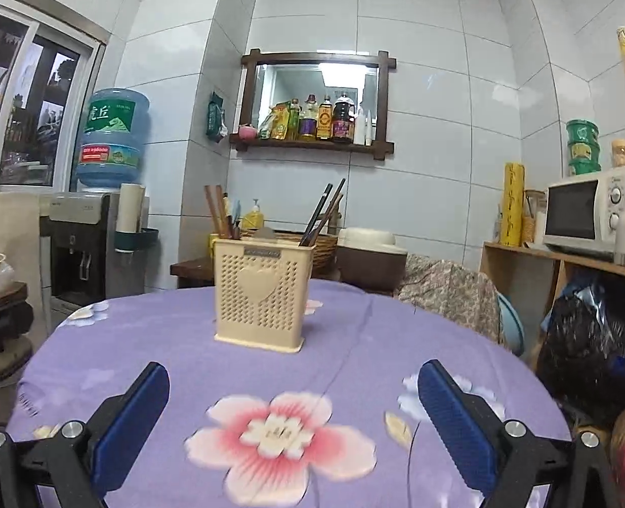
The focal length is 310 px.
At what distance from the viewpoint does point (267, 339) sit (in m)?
0.442

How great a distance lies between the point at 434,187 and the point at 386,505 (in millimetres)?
1393

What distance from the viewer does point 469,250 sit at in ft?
4.474

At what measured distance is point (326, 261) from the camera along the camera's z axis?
1.130 metres

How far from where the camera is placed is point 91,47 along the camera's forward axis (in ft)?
2.929

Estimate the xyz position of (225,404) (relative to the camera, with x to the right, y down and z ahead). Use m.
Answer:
(-0.088, 0.155, 0.286)

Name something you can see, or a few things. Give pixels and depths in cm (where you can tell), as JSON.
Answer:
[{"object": "purple flowered cloth", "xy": [293, 378], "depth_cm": 36.3}, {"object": "cream perforated utensil holder", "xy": [261, 295], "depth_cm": 43.2}, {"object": "microwave", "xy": [589, 213]}, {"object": "water dispenser", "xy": [100, 231]}]

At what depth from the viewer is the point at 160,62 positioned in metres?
1.068

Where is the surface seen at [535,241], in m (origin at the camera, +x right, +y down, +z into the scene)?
(0.895, -0.066, 1.015)

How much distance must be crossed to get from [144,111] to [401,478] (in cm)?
132.8

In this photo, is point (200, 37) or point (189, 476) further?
point (200, 37)

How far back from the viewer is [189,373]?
1.105 feet

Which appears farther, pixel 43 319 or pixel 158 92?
pixel 158 92

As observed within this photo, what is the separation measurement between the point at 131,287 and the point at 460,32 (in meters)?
2.048

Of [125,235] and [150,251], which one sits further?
[150,251]

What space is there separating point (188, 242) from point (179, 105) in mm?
571

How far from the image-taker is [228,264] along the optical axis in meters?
0.432

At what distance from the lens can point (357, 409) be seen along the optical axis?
305 millimetres
